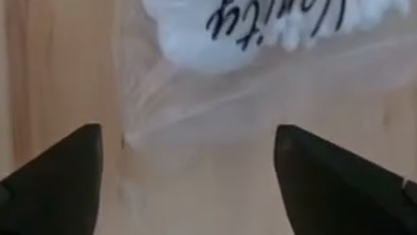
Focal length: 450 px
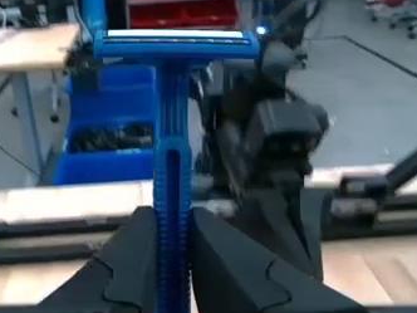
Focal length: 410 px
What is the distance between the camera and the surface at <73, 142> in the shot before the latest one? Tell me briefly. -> About 9.2 centimeters from the camera.
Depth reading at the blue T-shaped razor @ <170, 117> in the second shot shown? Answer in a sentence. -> The depth is 10.4 centimeters.
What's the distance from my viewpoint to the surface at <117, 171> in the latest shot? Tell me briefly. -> Somewhere near 195.7 centimeters.
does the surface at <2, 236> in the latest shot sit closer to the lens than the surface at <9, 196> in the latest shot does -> yes
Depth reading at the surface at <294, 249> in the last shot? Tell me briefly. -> Maybe 31.4 centimeters.
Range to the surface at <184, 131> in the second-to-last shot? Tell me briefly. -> Around 14.0 centimeters.
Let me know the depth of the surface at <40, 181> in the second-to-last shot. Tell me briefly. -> 7.4 centimeters from the camera.
